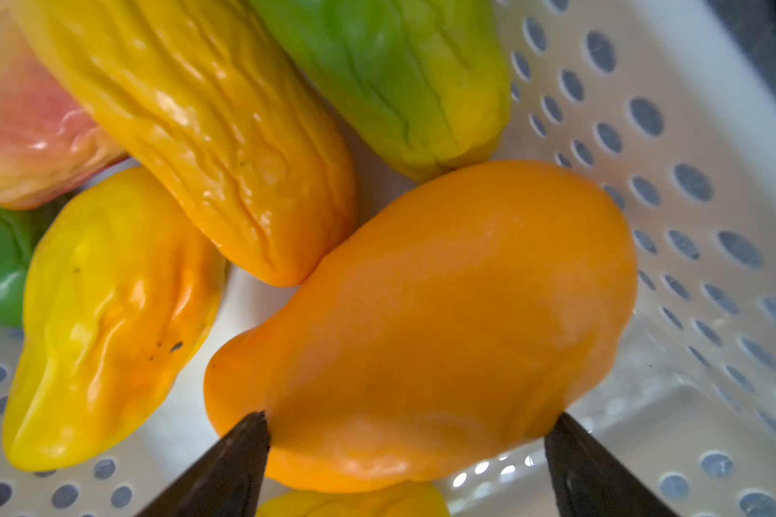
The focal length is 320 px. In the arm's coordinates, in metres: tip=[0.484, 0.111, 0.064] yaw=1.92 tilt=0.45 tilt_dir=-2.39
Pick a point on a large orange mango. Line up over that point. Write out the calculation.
Large orange mango: at (447, 329)
Where the gripper would land: (404, 435)
Error right in the image ~ 0.013 m
Error up in the image ~ 0.033 m
Image right, in the arm's axes = (cos(yaw), sin(yaw)) = (cos(1.92), sin(1.92)) = (-0.342, 0.940)
Image up, in the arm's axes = (-sin(yaw), cos(yaw)) = (-0.940, -0.342)
Move = error right * image right + error up * image up = 0.013 * (-0.342, 0.940) + 0.033 * (-0.940, -0.342) = (-0.035, 0.001) m
Target = tip + move = (0.484, 0.111) + (-0.035, 0.001) = (0.449, 0.112) m
Distance to move = sqrt((-0.035)**2 + 0.001**2) = 0.035 m
Lined up to begin with (within 0.02 m)? 0.035 >= 0.02, so no
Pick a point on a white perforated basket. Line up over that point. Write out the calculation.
White perforated basket: at (624, 119)
Where the gripper would land: (404, 435)
Error right in the image ~ 0.049 m
Error up in the image ~ 0.079 m
Image right, in the arm's axes = (cos(yaw), sin(yaw)) = (cos(1.92), sin(1.92)) = (-0.342, 0.940)
Image up, in the arm's axes = (-sin(yaw), cos(yaw)) = (-0.940, -0.342)
Move = error right * image right + error up * image up = 0.049 * (-0.342, 0.940) + 0.079 * (-0.940, -0.342) = (-0.091, 0.019) m
Target = tip + move = (0.484, 0.111) + (-0.091, 0.019) = (0.393, 0.130) m
Distance to move = sqrt((-0.091)**2 + 0.019**2) = 0.093 m
Lined up to begin with (within 0.02 m)? 0.093 >= 0.02, so no
